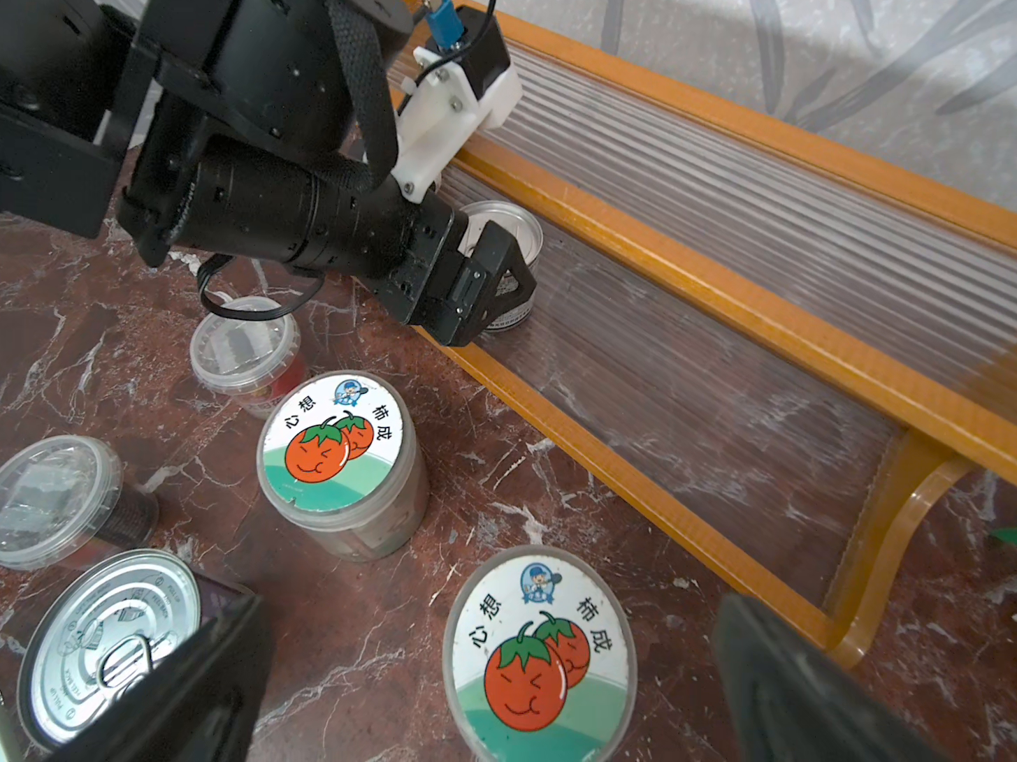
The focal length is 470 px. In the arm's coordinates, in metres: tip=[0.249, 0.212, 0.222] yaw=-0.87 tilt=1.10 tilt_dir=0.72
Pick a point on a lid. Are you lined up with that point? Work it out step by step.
Lid: pixel (537, 647)
Where the gripper would land if it went straight down: (501, 670)
Gap right in the picture ~ 0.015 m
Gap up in the picture ~ 0.008 m
Picture right, in the arm's axes = (cos(yaw), sin(yaw)) = (cos(-0.87), sin(-0.87)) = (0.645, -0.764)
Picture up, in the arm's axes = (-sin(yaw), cos(yaw)) = (0.764, 0.645)
Move = gap right * picture right + gap up * picture up = 0.015 * (0.645, -0.764) + 0.008 * (0.764, 0.645) = (0.016, -0.006) m
Target = tip + move = (0.249, 0.212) + (0.016, -0.006) = (0.265, 0.206) m
Distance to move = sqrt(0.016**2 + (-0.006)**2) = 0.017 m
Lined up (within 0.02 m)? 0.017 < 0.02, so yes
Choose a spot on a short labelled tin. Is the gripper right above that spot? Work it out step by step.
Short labelled tin: pixel (136, 606)
Where the gripper would land if it went straight down: (501, 670)
Gap right in the picture ~ -0.171 m
Gap up in the picture ~ 0.022 m
Picture right, in the arm's axes = (cos(yaw), sin(yaw)) = (cos(-0.87), sin(-0.87)) = (0.645, -0.764)
Picture up, in the arm's axes = (-sin(yaw), cos(yaw)) = (0.764, 0.645)
Move = gap right * picture right + gap up * picture up = -0.171 * (0.645, -0.764) + 0.022 * (0.764, 0.645) = (-0.093, 0.145) m
Target = tip + move = (0.249, 0.212) + (-0.093, 0.145) = (0.156, 0.357) m
Distance to move = sqrt((-0.093)**2 + 0.145**2) = 0.172 m
Lined up (within 0.02 m)? 0.172 >= 0.02, so no
